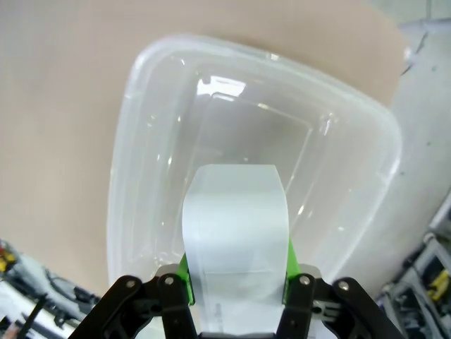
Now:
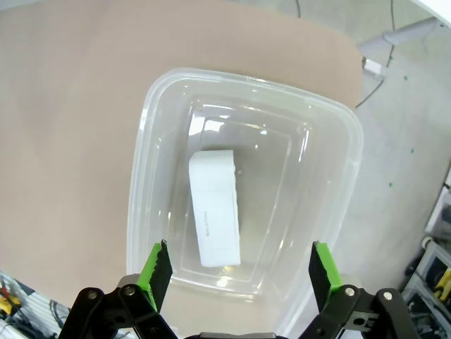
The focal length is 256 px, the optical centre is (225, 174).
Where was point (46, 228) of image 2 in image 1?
[35, 196]
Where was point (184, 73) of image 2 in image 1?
[184, 41]
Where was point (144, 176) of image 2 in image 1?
[129, 163]
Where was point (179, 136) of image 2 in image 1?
[179, 110]
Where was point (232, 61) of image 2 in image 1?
[251, 27]
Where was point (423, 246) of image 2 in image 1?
[424, 241]
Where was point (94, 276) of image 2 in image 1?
[83, 248]
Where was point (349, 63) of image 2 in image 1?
[391, 50]
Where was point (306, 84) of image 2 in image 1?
[338, 66]
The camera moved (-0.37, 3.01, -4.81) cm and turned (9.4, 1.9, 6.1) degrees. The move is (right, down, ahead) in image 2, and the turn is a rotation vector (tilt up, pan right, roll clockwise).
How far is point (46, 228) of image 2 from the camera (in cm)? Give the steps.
Match in image 1: (35, 196)
Lens distortion: too large to triangulate
Depth by eye: about 37.4 cm
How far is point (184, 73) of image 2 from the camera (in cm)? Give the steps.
Match in image 1: (184, 41)
Lens distortion: too large to triangulate
Depth by eye: about 20.4 cm
